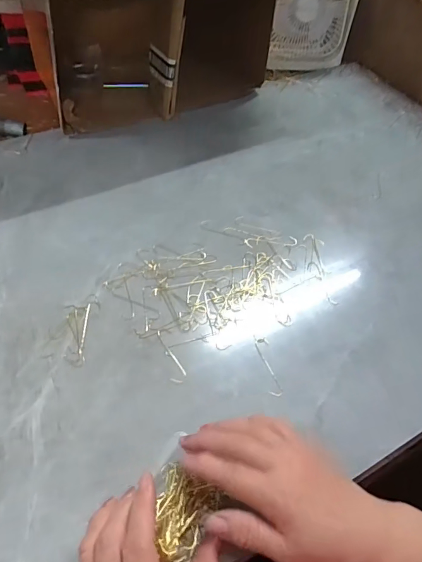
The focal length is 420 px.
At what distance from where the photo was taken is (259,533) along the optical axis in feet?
0.922

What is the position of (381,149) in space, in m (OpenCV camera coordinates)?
(0.282, -0.216, 0.688)

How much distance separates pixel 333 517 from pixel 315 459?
43mm

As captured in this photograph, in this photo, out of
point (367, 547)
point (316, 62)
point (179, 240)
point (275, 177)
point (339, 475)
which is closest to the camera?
point (367, 547)

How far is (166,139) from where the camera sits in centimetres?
64.7

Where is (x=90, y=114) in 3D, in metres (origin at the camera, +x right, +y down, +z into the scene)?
(-0.194, -0.267, 0.670)

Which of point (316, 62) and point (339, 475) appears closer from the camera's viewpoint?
point (339, 475)

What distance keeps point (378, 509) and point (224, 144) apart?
528 mm

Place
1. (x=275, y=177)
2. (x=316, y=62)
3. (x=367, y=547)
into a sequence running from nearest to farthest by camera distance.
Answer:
(x=367, y=547) → (x=275, y=177) → (x=316, y=62)

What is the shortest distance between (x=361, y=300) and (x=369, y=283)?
1.03 inches

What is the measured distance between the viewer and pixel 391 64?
84.1cm

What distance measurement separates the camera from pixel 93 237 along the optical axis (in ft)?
1.651

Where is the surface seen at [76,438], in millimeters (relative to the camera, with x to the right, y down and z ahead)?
(-116, 136, 360)

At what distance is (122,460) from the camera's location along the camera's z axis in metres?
0.351

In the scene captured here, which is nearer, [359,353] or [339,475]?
[339,475]

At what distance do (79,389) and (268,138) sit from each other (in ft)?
1.597

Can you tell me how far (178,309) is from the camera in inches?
17.73

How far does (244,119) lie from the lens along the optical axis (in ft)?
2.317

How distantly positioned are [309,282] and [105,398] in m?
0.258

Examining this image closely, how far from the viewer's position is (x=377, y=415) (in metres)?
0.399

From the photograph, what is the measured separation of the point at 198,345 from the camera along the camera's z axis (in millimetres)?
425

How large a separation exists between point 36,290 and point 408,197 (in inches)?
20.70
